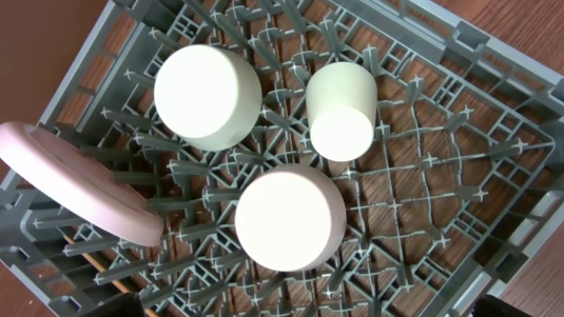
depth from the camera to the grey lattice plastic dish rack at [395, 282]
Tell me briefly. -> 15.3 inches, roughly.
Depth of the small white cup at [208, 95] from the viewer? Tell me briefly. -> The depth is 14.0 inches.
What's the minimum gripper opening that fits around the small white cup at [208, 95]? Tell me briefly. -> Close to 4.4 inches.
